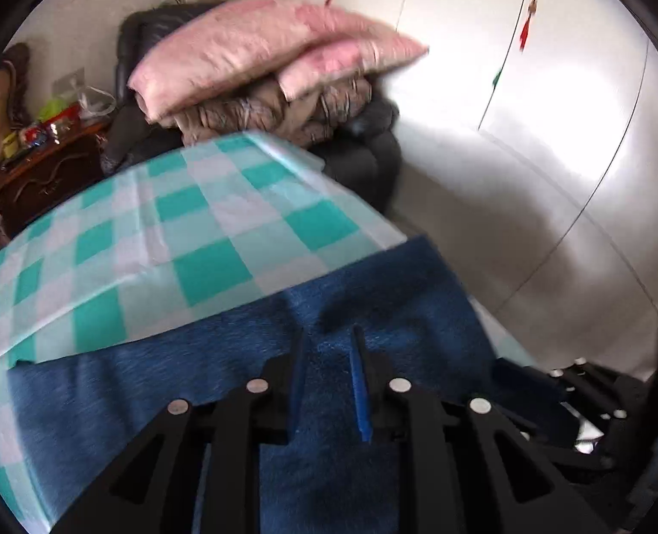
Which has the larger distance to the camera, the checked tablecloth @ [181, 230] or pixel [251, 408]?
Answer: Looks like the checked tablecloth @ [181, 230].
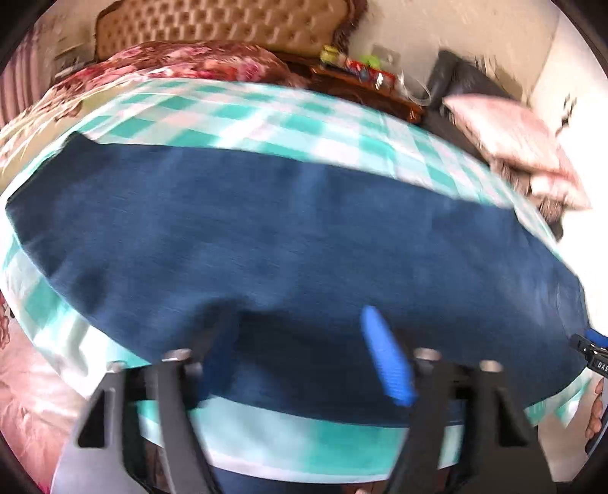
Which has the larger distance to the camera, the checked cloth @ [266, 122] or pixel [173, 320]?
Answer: Looks like the checked cloth @ [266, 122].
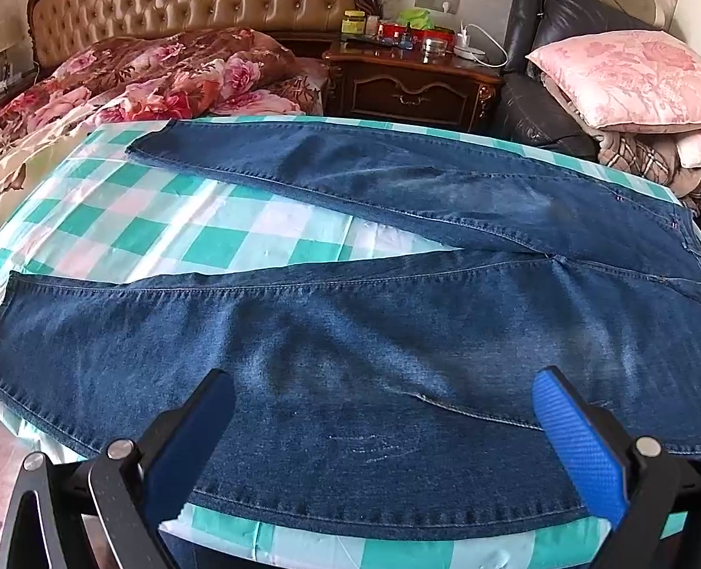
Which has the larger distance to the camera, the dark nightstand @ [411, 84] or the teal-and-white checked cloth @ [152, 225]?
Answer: Looks like the dark nightstand.
